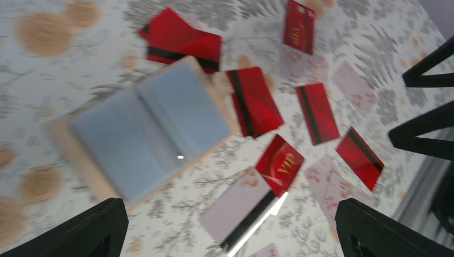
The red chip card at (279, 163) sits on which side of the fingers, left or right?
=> Right
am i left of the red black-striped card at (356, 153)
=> Yes
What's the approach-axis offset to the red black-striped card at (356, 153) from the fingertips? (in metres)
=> 0.220 m
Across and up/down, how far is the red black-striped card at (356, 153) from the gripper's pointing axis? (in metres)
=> Right 0.184 m and down 0.106 m
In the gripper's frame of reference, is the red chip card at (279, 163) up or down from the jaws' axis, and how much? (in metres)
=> Down 0.090 m
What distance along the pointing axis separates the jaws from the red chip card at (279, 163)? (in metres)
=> 0.171 m
